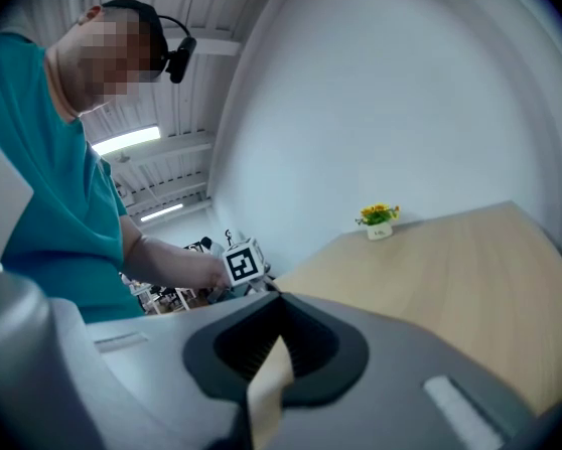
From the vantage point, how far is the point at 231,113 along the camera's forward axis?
5.643 feet

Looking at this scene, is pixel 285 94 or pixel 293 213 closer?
pixel 285 94

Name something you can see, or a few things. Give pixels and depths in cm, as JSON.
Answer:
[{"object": "flower pot", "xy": [378, 220], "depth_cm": 65.9}]

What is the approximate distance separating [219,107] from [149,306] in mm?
4754

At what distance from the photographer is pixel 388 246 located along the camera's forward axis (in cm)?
57.4

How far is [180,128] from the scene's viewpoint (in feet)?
6.49

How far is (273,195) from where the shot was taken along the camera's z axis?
1.68 m

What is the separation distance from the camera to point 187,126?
201.6 cm

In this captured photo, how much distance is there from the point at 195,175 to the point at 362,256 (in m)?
4.48

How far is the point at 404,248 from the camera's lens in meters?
0.49

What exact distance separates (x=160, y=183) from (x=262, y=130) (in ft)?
11.66

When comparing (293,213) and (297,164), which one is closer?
(297,164)

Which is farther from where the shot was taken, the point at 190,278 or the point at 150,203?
the point at 150,203

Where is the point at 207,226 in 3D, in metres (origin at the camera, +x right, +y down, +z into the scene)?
(-2.538, 0.038, 4.974)

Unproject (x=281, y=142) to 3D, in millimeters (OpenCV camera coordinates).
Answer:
(6, -736, 1253)

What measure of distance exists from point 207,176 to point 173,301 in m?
3.41

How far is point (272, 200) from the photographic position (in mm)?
1742

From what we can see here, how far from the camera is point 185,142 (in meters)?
2.15
